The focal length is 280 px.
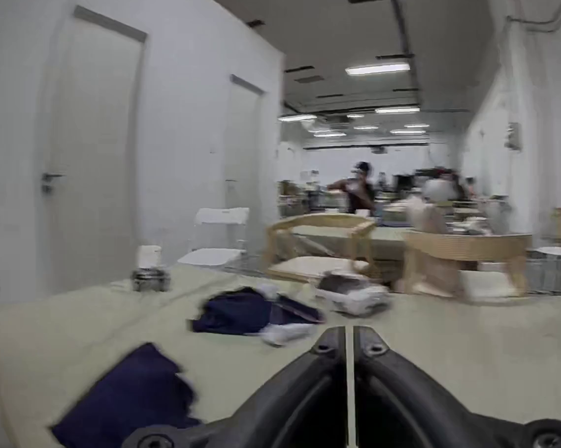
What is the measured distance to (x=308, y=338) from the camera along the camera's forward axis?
71.7 cm

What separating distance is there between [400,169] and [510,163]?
370.3 cm

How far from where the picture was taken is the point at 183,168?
2.620 m

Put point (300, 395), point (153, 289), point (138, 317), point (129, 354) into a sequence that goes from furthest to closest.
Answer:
point (153, 289) > point (138, 317) > point (129, 354) > point (300, 395)

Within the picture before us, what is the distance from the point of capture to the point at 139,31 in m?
1.925

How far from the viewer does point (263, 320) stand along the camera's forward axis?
766 millimetres

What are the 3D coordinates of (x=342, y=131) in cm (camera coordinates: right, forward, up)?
(170.0, 754.4, 264.5)

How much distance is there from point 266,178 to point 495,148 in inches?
162.87

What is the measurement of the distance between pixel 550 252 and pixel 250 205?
332.3cm

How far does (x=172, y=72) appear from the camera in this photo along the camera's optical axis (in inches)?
91.87

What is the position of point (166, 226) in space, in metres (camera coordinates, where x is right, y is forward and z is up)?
(-1.058, 2.487, -0.032)

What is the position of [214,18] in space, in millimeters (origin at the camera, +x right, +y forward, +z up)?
(-892, 2621, 2277)

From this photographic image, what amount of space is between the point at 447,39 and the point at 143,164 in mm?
6741

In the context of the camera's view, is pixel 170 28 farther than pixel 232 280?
Yes

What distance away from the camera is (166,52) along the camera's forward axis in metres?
2.219

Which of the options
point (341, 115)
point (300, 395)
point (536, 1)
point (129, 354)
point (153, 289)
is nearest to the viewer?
point (300, 395)

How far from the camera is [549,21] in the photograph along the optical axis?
1.752m

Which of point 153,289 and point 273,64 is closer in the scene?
point 153,289

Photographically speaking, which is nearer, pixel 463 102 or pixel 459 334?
pixel 459 334

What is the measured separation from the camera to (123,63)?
190.9 centimetres

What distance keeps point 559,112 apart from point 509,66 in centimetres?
116.6

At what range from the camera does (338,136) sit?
25.015 feet

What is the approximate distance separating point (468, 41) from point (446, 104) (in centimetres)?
186.5
